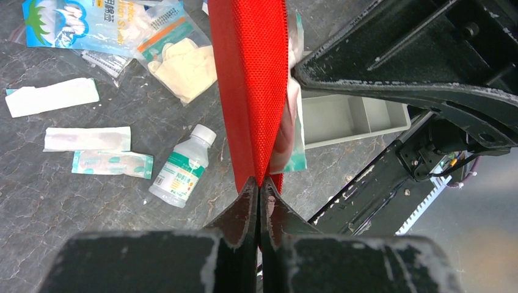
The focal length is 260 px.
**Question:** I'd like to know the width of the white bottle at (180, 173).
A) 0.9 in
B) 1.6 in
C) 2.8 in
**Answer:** B

